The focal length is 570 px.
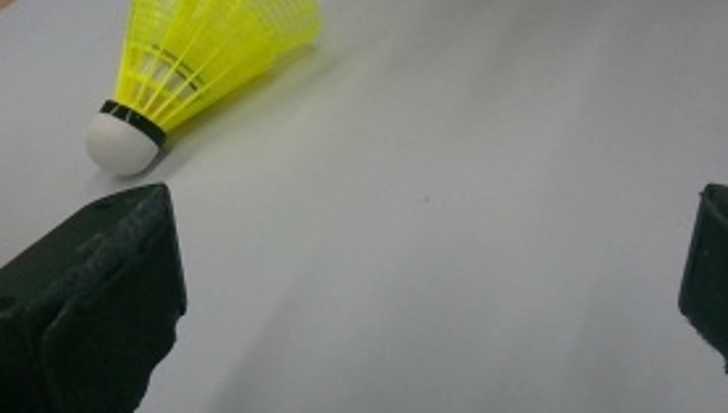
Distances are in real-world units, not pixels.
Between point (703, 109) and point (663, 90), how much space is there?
16 mm

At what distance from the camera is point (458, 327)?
15.3 centimetres

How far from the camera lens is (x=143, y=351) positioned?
0.086 meters

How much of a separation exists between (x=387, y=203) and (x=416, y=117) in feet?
0.153

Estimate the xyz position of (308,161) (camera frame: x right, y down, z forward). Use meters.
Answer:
(-0.021, -0.017, 0.220)

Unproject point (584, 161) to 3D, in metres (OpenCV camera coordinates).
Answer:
(0.073, -0.015, 0.185)

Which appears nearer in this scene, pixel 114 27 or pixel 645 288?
pixel 645 288

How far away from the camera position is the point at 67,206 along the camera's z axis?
0.238 metres

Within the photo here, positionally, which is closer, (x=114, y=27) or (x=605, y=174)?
(x=605, y=174)

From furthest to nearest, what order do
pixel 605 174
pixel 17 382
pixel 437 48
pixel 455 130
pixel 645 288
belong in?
pixel 437 48
pixel 455 130
pixel 605 174
pixel 645 288
pixel 17 382

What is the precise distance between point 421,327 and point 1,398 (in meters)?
0.106

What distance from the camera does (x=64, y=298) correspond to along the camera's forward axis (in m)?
0.072

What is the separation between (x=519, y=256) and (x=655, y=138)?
66 millimetres

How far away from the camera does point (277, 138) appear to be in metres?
0.236

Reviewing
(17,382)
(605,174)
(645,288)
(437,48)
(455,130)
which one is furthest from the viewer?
(437,48)

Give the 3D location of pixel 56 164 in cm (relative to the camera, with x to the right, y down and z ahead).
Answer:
(-13.7, -1.8, 26.2)

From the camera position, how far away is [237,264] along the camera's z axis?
191 mm

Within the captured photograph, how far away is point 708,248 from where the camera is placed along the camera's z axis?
8.0cm

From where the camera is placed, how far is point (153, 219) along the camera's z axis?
9.1 cm

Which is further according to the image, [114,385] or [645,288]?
[645,288]

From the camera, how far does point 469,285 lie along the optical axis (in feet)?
0.532

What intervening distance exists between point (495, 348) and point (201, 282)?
9.8 centimetres

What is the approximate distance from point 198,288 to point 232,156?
66 millimetres
